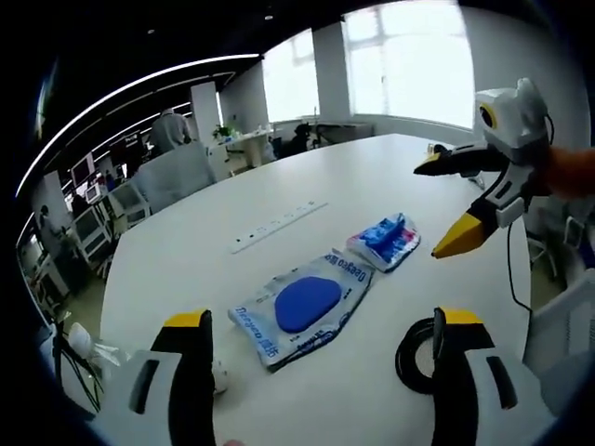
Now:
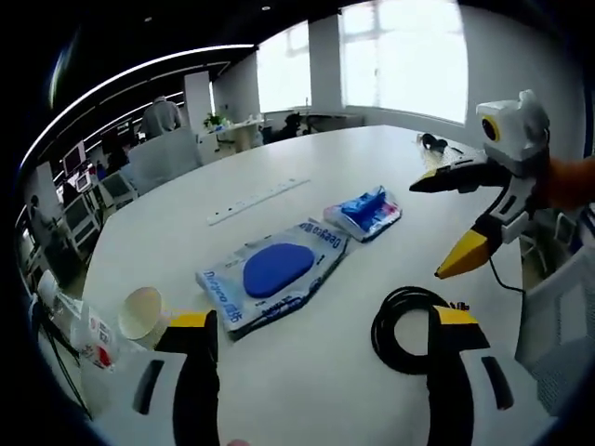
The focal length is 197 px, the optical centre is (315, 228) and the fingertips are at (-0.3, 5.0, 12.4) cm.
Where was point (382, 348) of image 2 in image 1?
[404, 372]
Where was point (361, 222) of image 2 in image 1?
[383, 253]
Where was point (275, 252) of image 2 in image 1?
[304, 286]
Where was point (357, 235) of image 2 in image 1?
[380, 266]
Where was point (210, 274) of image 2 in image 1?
[242, 310]
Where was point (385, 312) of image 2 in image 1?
[408, 340]
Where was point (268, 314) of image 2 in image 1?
[302, 348]
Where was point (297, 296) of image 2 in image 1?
[329, 330]
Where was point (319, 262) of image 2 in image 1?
[346, 296]
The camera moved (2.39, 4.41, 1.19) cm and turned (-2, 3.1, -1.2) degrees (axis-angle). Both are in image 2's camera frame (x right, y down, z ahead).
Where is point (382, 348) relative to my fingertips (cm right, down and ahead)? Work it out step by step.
Same point in image 1: (404, 372)
Lens distortion: too large to triangulate
Estimated depth ≈ 17.0 cm
Right of the camera ≈ 7.0 cm
Down from the camera ≈ 12.5 cm
Offset = (right, down, depth) − fingertips = (7.0, 12.5, 17.0) − (-0.3, 5.0, 12.4) = (7.3, 7.5, 4.6) cm
Between the fingers? no
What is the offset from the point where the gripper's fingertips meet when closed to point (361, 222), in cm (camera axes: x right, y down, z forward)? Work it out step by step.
Same point in image 1: (383, 253)
Lens distortion: small
Without the rotation = (383, 253) rotated by (2, -3.1, 1.2) degrees = (371, 247)
Shift in y = 247 − 222 = 25 px
Pixels from centre = 247 − 228 = 19 px
Depth = (focal length × move down − pixels from centre × move ahead) ÷ shift = (197 × 4.41 − 19 × 1.19) ÷ 25 = (868.77 − 22.61) ÷ 25 = 846.16 ÷ 25 = 33.8 cm
Right of the camera = (x − centre x) × depth ÷ focal length = (361 − 315) × 33.8 ÷ 197 = 7.9 cm
Down from the camera = (y − centre y) × depth ÷ focal length = (222 − 228) × 33.8 ÷ 197 = -1.0 cm
Offset = (right, down, depth) − fingertips = (7.9, -1.0, 33.8) − (-0.3, 5.0, 12.4) = (8.2, -6.0, 21.4) cm
Between the fingers? no
